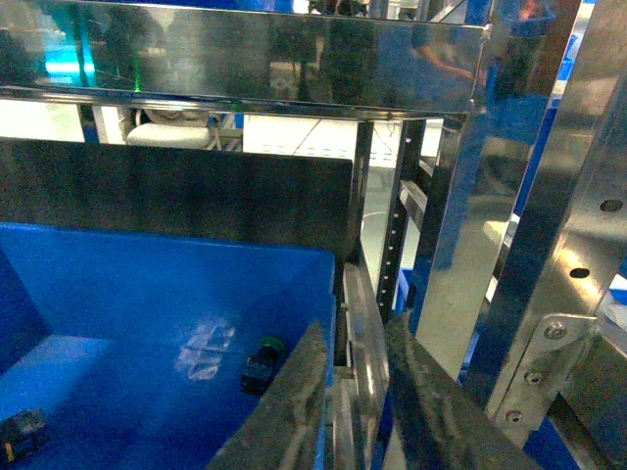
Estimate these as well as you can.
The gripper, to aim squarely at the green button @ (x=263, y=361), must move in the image down.
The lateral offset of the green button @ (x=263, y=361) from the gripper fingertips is nine centimetres left.
